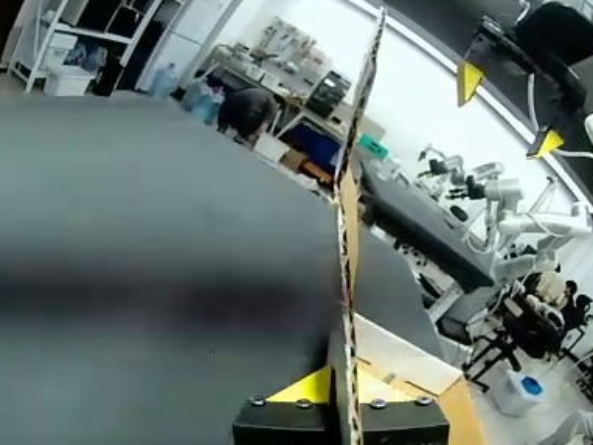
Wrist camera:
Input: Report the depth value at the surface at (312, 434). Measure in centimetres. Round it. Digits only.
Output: 7
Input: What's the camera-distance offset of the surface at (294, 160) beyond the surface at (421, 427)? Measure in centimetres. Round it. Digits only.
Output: 427
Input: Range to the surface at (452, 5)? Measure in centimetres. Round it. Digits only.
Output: 346
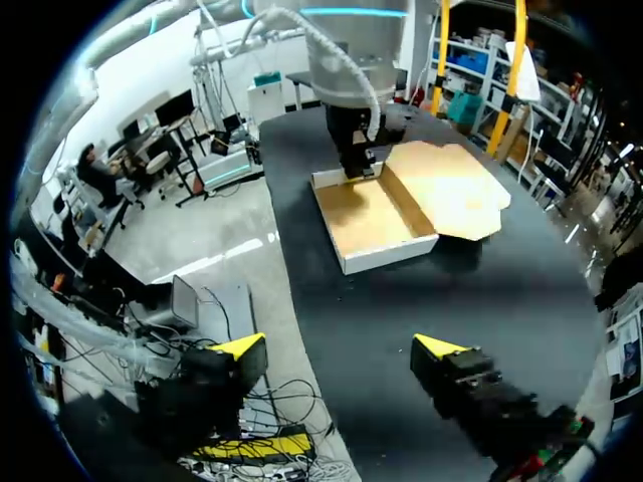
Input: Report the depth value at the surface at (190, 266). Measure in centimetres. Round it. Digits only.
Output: 118
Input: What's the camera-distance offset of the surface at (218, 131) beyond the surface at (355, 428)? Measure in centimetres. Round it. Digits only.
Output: 117
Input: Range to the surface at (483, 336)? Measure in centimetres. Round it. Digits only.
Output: 23
